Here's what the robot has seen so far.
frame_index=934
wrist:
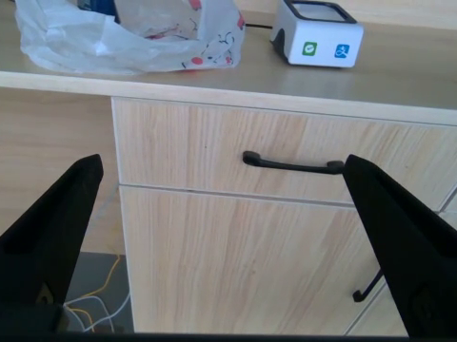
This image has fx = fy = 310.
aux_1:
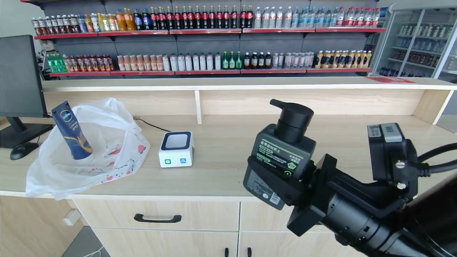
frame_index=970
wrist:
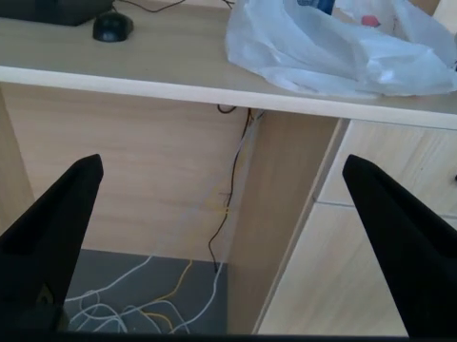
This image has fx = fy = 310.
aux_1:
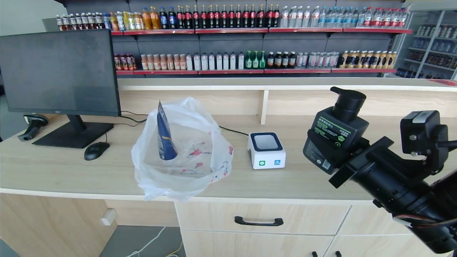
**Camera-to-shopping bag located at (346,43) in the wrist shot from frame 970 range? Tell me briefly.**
31.2 cm or so.

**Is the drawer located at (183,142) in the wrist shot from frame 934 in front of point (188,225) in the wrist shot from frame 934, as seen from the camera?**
Yes

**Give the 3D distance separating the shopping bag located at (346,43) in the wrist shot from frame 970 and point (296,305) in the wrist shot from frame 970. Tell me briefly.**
Just about 48.7 cm.

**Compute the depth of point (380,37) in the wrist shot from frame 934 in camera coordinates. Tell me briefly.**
Maybe 65.3 cm.

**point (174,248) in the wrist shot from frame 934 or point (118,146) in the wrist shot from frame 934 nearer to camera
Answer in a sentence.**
That's point (118,146) in the wrist shot from frame 934.

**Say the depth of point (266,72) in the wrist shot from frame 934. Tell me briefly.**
40.5 cm.

